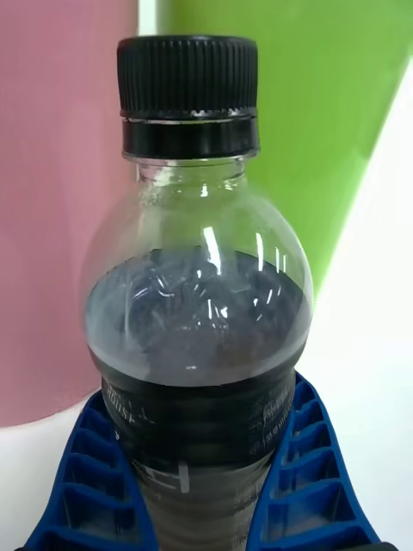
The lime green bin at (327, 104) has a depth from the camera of 6.7in.
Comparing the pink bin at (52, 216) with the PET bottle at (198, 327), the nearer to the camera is the PET bottle.
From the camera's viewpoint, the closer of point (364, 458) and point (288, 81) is point (288, 81).
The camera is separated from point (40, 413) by 7.6in.
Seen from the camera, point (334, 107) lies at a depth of 6.8in.
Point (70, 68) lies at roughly 4.5in from the camera.
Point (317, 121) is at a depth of 6.9in.
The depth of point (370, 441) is 8.0in.
